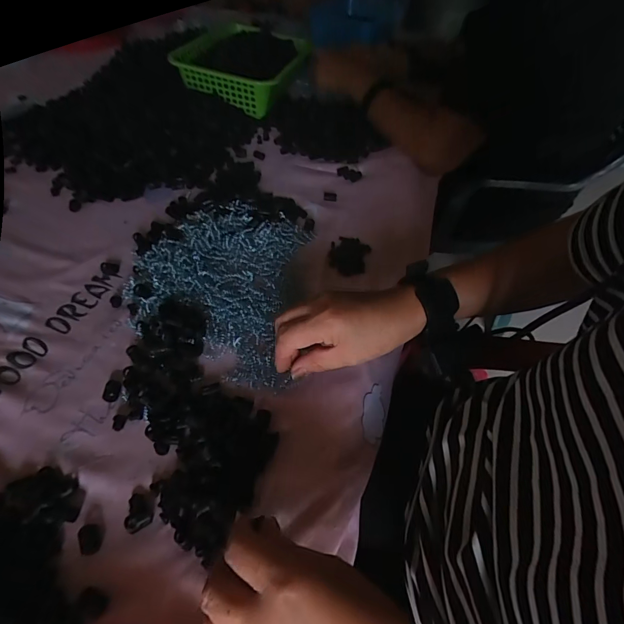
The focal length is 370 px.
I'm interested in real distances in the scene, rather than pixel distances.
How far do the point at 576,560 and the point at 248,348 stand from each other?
0.31 metres

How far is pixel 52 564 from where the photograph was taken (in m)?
0.28

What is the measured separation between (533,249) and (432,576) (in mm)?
303

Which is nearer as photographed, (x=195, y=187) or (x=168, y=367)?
(x=168, y=367)

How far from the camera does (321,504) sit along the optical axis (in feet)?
1.05

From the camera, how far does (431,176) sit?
2.111 ft

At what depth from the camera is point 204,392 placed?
0.38 metres

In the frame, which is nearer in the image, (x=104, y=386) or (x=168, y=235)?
(x=104, y=386)

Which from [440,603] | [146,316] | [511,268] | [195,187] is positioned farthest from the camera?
[195,187]

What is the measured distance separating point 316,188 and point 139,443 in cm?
43.8

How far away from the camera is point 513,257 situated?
363 millimetres

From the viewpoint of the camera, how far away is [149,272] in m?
0.45

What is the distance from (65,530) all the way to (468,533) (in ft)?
1.03

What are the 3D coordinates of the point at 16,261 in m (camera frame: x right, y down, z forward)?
(-0.379, -0.065, 0.481)

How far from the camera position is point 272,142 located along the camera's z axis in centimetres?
67.6

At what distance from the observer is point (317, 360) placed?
0.35 meters

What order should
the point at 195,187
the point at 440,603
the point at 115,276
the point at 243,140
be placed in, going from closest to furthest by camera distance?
1. the point at 440,603
2. the point at 115,276
3. the point at 195,187
4. the point at 243,140

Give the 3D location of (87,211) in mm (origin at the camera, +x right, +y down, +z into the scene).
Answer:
(-330, -148, 549)

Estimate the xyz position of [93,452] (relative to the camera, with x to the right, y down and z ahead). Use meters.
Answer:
(-0.198, 0.127, 0.339)

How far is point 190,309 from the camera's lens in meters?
0.42

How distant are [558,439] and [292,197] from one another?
1.524 ft

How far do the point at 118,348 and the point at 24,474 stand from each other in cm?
13.5

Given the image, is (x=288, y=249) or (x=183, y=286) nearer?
(x=183, y=286)
